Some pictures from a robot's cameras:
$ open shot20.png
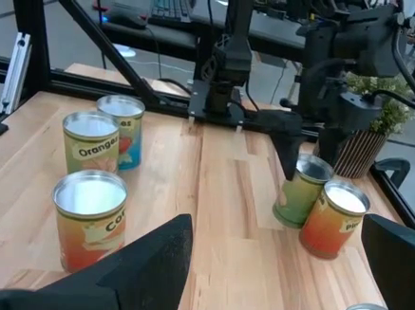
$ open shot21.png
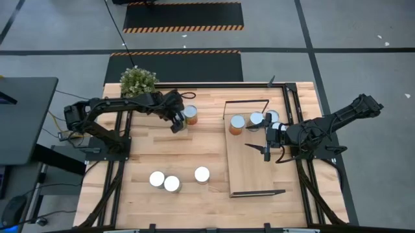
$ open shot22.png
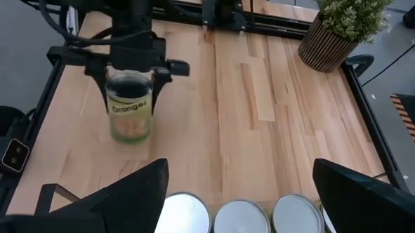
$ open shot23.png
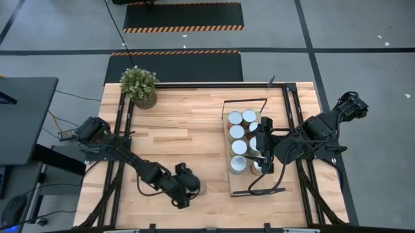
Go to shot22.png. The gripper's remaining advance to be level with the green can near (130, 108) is 24.1 cm.
